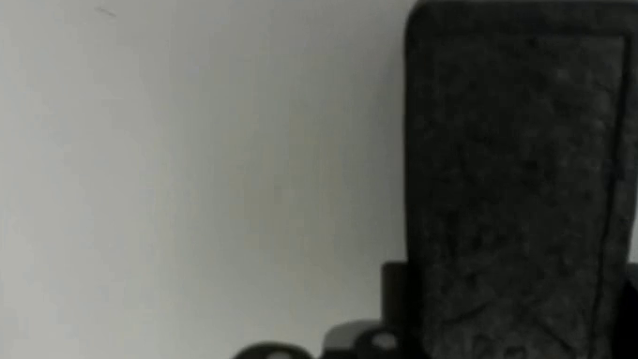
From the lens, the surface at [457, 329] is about 15 cm away.
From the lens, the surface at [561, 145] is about 13 cm away.
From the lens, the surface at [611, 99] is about 13 cm away.
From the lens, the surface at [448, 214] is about 14 cm away.
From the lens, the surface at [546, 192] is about 14 cm away.
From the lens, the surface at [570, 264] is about 14 cm away.
